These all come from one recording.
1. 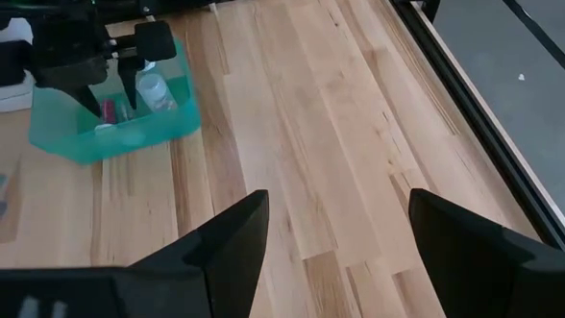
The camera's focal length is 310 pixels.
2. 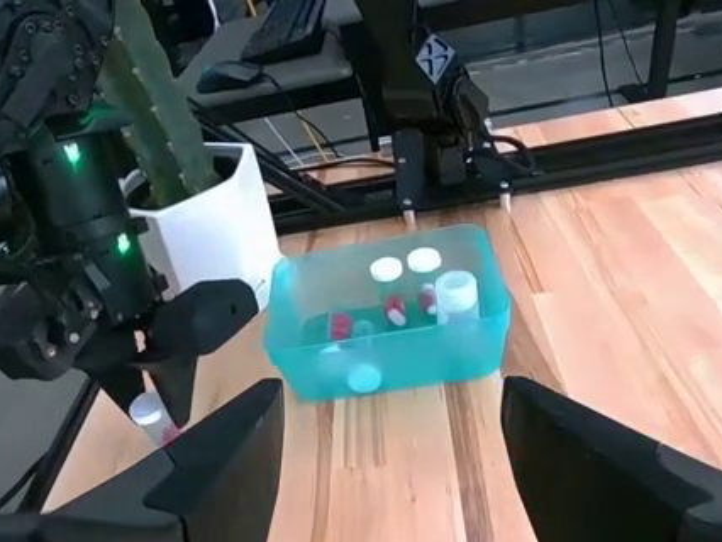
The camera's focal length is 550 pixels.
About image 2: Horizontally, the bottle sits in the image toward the left.
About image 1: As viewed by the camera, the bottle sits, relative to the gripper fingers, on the left.
